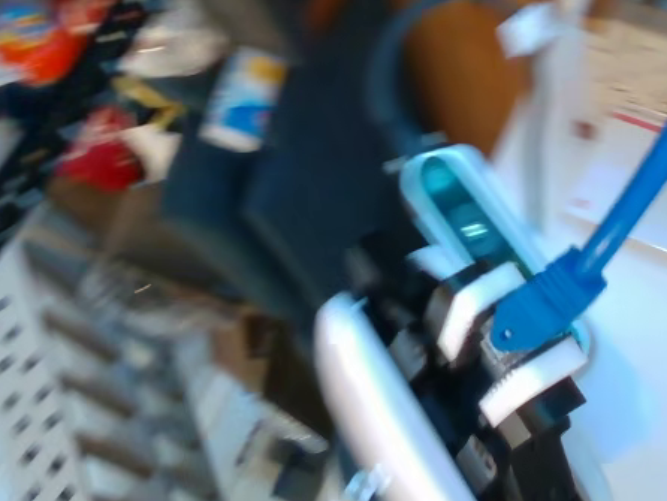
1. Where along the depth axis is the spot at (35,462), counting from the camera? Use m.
3.78
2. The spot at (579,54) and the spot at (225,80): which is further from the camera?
spot at (225,80)
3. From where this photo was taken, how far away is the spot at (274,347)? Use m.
3.99
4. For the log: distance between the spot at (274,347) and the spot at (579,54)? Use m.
2.61
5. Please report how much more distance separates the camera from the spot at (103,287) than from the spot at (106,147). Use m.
0.62
